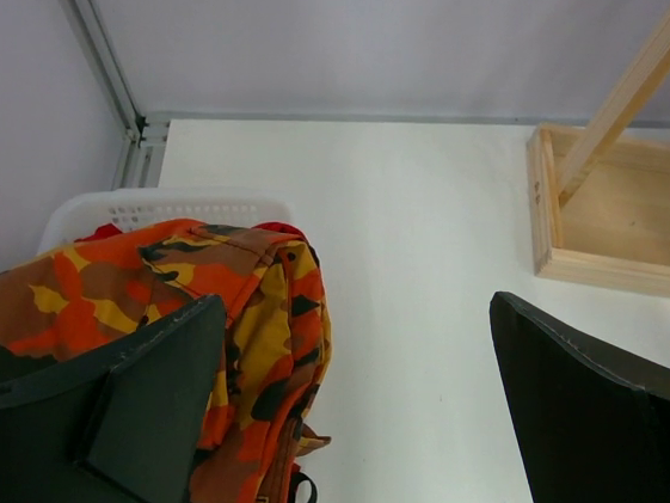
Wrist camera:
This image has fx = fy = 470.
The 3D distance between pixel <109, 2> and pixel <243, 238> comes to 409 mm.
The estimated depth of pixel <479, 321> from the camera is 567 mm.
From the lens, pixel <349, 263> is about 602 mm away.
